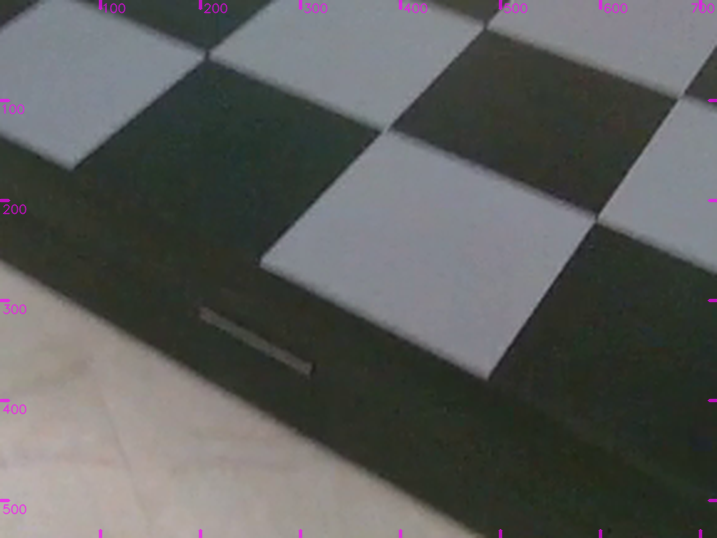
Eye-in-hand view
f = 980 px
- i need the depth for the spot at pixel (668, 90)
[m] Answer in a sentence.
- The camera is 0.195 metres from the spot at pixel (668, 90).
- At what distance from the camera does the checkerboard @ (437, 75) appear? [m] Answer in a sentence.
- It's 0.193 metres away.
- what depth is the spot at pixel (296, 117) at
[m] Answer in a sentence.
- It's about 0.182 metres away.
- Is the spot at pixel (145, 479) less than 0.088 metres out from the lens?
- No
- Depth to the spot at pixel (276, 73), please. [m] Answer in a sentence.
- The depth is 0.190 metres.
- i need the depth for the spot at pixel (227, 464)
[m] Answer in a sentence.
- It's about 0.175 metres away.
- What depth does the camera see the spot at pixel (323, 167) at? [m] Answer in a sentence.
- The camera is 0.173 metres from the spot at pixel (323, 167).
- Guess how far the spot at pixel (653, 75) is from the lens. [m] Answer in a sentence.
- I'd estimate 0.198 metres.
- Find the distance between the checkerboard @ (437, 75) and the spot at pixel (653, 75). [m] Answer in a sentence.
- I'd say 0.041 metres.
